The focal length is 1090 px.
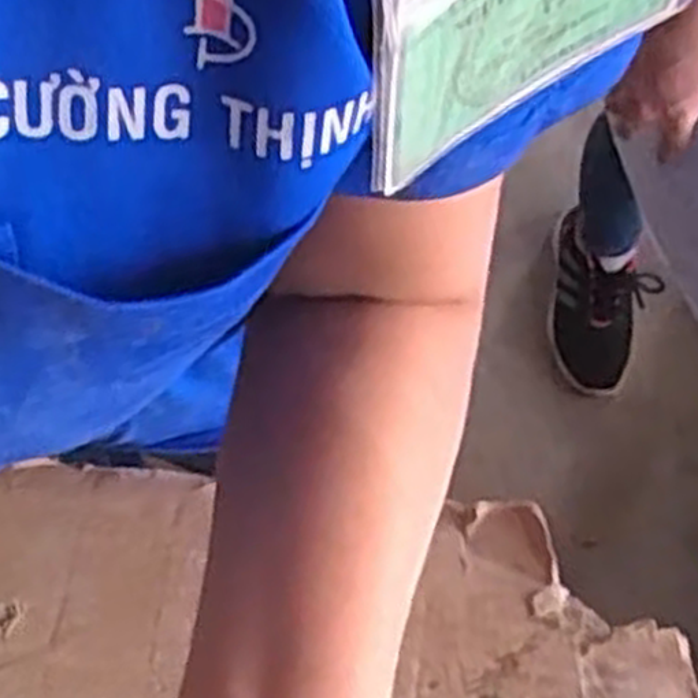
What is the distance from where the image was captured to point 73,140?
0.670 ft

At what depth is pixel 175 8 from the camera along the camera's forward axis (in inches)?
7.66

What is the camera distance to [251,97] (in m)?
0.202

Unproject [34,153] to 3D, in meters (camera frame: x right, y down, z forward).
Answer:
(-0.060, -0.037, 0.205)

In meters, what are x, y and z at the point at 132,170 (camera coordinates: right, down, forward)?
(-0.042, -0.035, 0.212)

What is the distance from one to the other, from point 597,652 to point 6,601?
0.243 m

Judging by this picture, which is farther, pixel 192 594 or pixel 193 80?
pixel 192 594

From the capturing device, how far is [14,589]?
1.497 feet

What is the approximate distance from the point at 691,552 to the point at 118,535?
2.992 feet

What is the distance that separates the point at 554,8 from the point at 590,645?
286mm

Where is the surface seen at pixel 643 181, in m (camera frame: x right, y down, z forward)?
(0.216, -0.123, 0.808)

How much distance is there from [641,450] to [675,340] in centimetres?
13.4

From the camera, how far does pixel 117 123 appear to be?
204mm

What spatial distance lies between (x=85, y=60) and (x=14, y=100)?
0.050 feet

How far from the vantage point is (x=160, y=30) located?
19.6cm

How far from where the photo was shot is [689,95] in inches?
25.08

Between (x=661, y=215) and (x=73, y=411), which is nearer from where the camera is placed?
(x=73, y=411)

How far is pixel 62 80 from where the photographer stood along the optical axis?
0.197m

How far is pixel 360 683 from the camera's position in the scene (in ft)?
0.891

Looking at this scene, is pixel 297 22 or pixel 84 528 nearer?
pixel 297 22

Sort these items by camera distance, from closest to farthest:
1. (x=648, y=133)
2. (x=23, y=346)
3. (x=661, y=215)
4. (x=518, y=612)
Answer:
1. (x=23, y=346)
2. (x=518, y=612)
3. (x=648, y=133)
4. (x=661, y=215)

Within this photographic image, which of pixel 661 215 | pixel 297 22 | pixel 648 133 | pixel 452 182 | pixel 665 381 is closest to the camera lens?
pixel 297 22

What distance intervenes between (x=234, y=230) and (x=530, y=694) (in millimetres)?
288
